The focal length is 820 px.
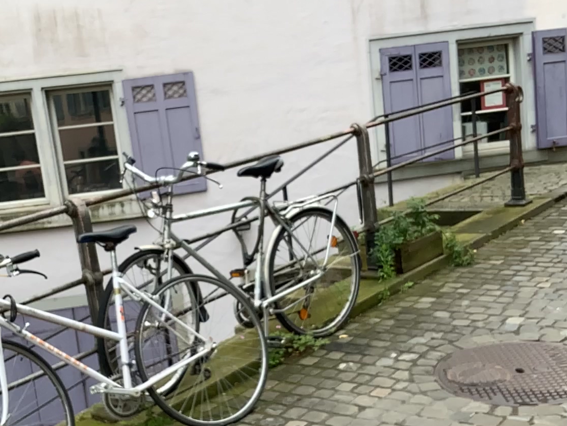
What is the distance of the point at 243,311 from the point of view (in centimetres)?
405

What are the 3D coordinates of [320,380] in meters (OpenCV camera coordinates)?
(0.17, 0.77, 3.75)

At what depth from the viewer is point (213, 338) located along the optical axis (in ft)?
11.9

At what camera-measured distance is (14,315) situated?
297cm

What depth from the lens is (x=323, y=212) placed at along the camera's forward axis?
422 cm

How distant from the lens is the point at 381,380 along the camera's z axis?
12.0 feet

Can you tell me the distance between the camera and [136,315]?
3328mm

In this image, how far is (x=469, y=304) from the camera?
4.54 meters

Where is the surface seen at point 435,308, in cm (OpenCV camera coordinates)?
(83, 52, 455)

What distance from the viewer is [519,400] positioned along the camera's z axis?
3298 millimetres

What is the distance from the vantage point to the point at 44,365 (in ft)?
9.96
